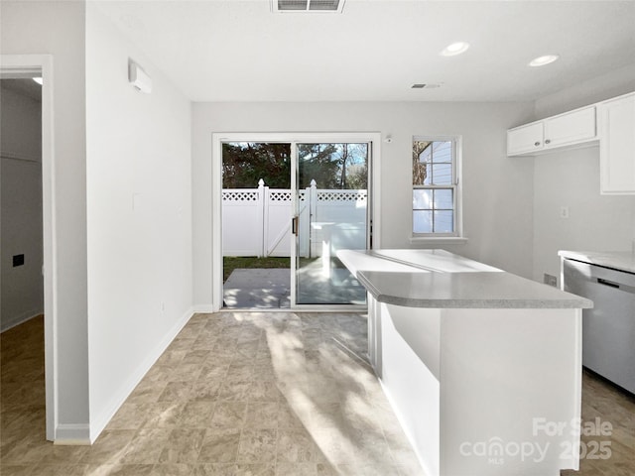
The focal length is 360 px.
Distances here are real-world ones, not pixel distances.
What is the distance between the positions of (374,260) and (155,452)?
1.71m

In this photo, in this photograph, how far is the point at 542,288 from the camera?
164 centimetres

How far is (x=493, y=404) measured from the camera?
5.11ft

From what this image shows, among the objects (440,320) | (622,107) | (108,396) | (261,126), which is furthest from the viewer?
(261,126)

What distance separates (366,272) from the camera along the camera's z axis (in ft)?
6.66

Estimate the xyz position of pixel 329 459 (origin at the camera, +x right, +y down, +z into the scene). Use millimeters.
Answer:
(63, 1124, 1826)

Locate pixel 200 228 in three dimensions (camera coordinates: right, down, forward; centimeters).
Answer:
(-136, -11, 421)

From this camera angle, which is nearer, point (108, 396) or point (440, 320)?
point (440, 320)

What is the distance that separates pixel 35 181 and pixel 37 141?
18.4 inches

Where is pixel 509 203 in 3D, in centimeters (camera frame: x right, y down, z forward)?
(223, -40, 419)

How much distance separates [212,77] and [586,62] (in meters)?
3.28

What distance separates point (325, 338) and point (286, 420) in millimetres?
1366

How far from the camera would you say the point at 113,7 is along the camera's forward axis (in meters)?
2.15

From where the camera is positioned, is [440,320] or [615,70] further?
[615,70]

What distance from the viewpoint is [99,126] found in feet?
6.86

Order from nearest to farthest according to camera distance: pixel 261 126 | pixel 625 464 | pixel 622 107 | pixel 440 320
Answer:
pixel 440 320
pixel 625 464
pixel 622 107
pixel 261 126

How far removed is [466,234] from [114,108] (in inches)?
145

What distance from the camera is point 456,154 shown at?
14.0 ft

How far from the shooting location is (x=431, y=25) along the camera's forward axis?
7.88ft

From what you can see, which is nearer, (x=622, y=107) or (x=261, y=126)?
(x=622, y=107)

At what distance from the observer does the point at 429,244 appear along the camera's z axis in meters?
4.21

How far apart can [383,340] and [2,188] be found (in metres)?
4.16

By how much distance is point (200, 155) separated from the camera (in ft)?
13.7
